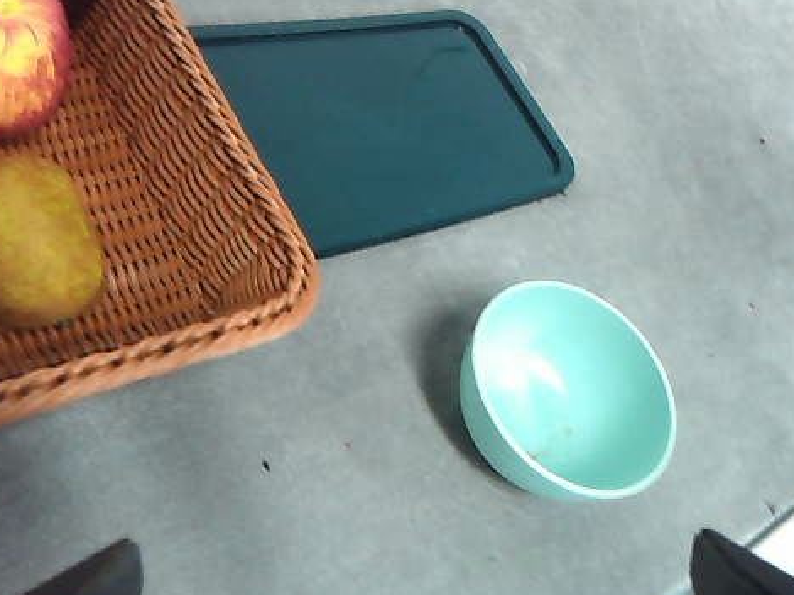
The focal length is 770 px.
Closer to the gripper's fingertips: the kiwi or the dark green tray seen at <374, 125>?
kiwi
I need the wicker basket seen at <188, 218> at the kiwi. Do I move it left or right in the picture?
left
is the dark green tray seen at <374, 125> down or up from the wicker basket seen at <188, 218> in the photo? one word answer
up
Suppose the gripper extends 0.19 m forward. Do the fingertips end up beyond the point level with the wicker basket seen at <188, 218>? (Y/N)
N
